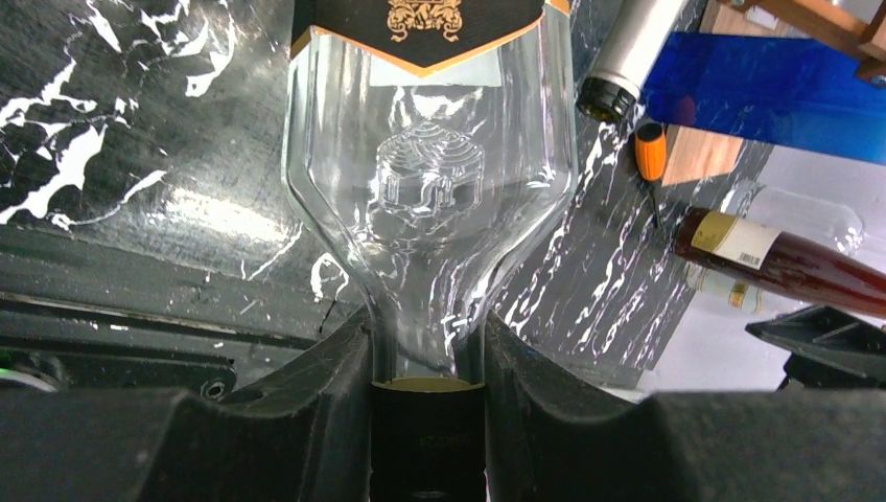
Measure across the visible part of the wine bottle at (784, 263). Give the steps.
Actual size ≈ 7.0 cm
Opposite edges: (775, 292), (793, 236)
Size in pixels = √((793 - 775)² + (292 - 236)²) = 59 px
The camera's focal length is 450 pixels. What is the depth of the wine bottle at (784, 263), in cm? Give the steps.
Distance from the camera = focal length · actual size / size in pixels = 450 · 7.0 / 59 = 53.4 cm
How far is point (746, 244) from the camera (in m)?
0.543
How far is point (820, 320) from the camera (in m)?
0.325
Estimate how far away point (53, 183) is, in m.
0.163
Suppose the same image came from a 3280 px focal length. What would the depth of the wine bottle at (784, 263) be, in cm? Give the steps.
Distance from the camera = focal length · actual size / size in pixels = 3280 · 7.0 / 59 = 389.2 cm
